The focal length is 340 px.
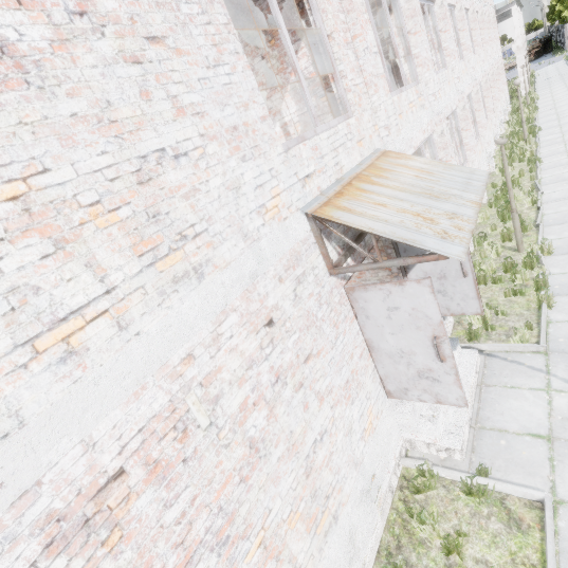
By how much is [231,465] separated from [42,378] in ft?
5.82

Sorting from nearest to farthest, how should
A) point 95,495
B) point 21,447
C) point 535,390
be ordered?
point 21,447
point 95,495
point 535,390

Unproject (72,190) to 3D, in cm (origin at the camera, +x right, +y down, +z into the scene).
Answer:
(-143, -63, 223)

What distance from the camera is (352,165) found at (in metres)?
5.55

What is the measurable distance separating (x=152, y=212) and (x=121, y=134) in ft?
1.99

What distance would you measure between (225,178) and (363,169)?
295cm

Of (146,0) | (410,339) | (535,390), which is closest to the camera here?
(146,0)

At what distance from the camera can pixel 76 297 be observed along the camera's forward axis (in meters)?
2.19

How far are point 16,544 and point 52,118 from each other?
8.37 feet

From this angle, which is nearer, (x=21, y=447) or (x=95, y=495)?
(x=21, y=447)

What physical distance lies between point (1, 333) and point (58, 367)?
37 centimetres

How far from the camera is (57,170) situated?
217 cm

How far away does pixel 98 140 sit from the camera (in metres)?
2.40

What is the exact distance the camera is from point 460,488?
4.99 meters

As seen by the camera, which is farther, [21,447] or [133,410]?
[133,410]

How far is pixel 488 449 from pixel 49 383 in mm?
6220

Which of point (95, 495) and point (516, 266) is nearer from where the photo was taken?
point (95, 495)

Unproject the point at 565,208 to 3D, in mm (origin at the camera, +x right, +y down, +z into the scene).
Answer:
(9128, -2438, 11304)

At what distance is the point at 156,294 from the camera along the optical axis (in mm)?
2628

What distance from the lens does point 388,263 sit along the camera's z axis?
13.5 feet

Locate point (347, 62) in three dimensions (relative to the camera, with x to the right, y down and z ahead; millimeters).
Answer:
(1068, -3753, 5793)

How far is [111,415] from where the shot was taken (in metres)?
2.28

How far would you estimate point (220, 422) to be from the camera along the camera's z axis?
9.79 feet
